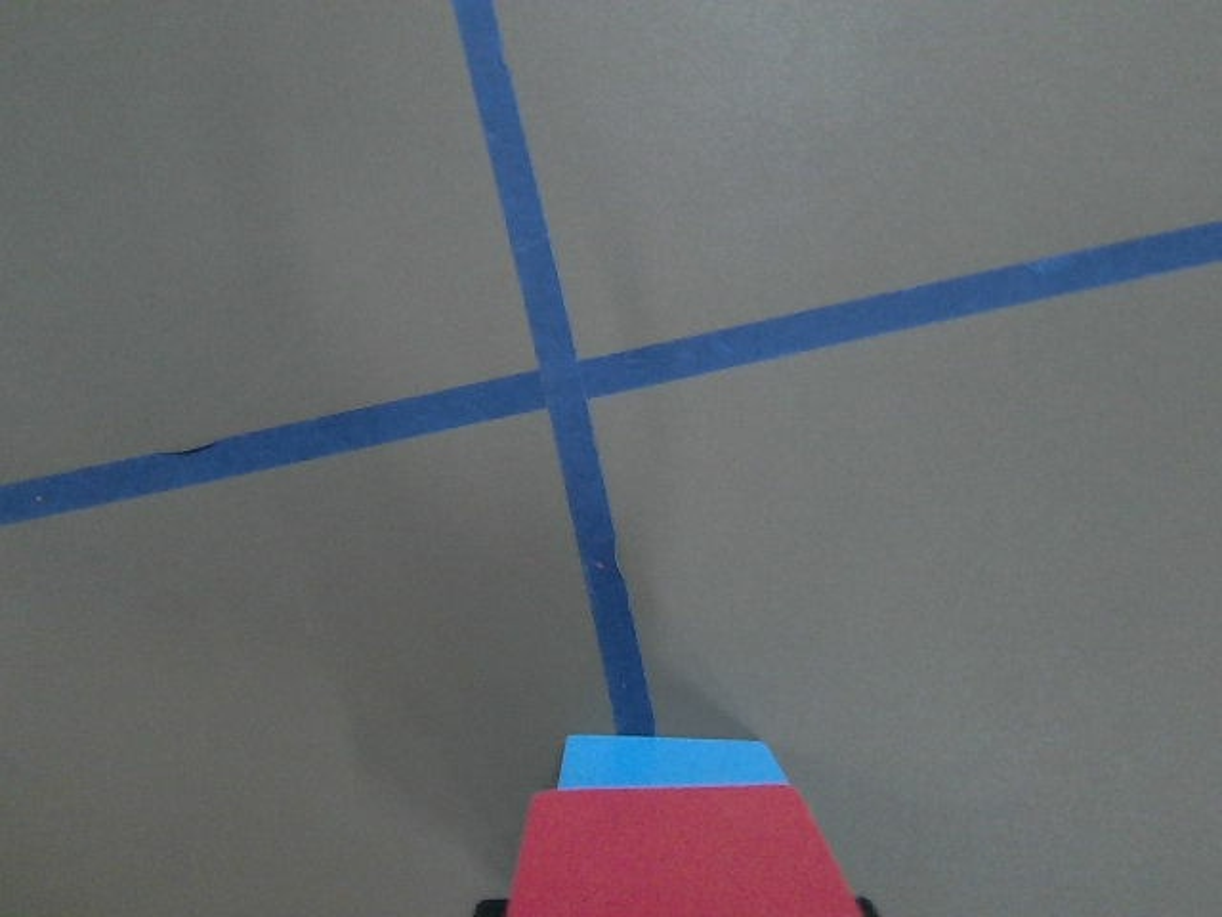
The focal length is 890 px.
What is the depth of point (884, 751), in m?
0.224
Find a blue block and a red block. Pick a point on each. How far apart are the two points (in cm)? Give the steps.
Blue block: at (600, 763), depth ≈ 20.4 cm
Red block: at (711, 851), depth ≈ 13.8 cm
Gap in the image plane ≈ 2.0 cm
Depth gap = 20.4 - 13.8 = 6.6 cm
Straight-line distance = sqrt(gap in the image plane^2 + depth gap^2) = sqrt(2.0^2 + 6.6^2) = 6.9 cm
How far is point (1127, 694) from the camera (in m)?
0.223
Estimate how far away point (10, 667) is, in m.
0.228
